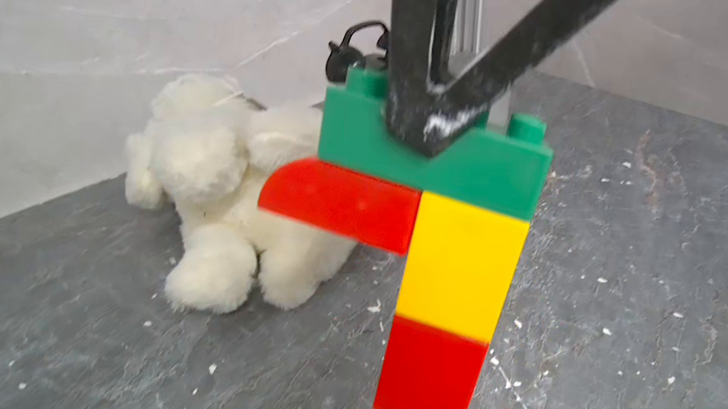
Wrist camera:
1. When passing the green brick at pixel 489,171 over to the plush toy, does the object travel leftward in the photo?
Yes
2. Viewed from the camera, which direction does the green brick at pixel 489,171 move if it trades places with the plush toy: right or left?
Left
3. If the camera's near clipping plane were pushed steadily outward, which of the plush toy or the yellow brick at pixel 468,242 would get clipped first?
The yellow brick
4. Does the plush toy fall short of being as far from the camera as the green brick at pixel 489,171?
No
